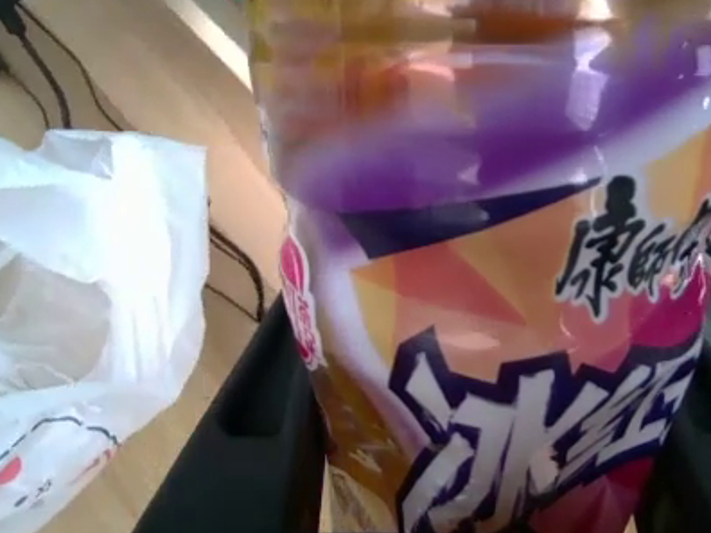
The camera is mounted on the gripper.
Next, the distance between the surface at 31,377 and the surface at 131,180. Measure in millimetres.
122 millimetres
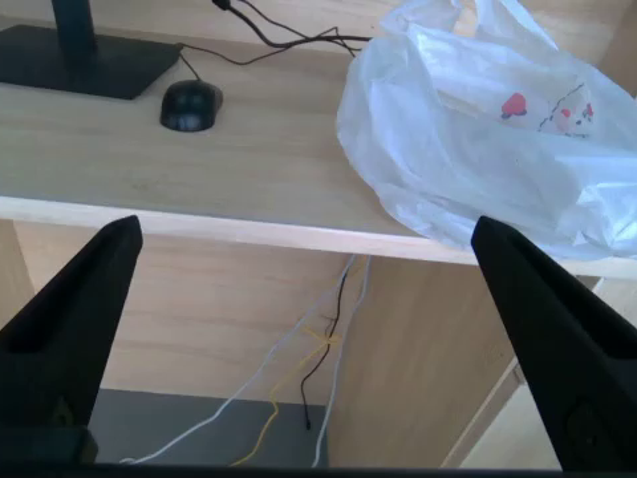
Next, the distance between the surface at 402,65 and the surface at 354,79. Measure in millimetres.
38 millimetres
